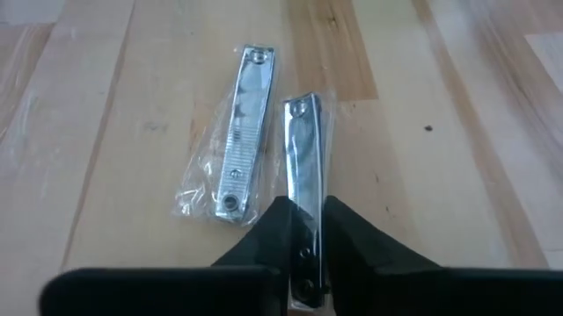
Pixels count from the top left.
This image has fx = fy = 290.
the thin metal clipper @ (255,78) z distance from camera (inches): 5
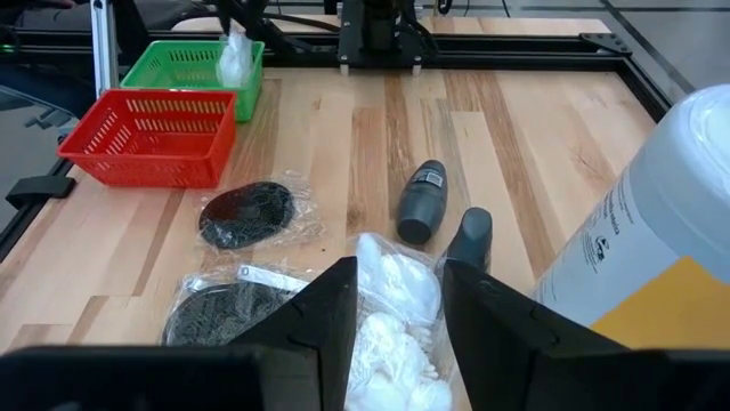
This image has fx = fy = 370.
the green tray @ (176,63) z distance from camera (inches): 20
